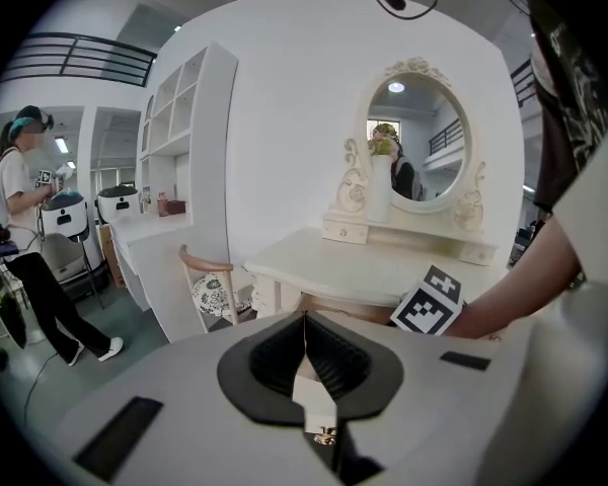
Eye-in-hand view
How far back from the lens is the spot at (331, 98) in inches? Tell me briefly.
About 20.6 inches.

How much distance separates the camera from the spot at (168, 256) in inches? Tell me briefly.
24.4 inches from the camera.

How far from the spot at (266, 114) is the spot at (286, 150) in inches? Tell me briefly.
About 10.2 inches, straight-line.

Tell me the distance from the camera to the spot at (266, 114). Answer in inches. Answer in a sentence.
The camera is 25.9 inches from the spot at (266, 114).

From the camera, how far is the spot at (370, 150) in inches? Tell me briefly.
19.2 inches.

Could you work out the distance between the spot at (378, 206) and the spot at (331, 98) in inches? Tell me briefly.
~21.2 inches

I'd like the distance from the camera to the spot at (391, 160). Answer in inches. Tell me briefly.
17.9 inches.

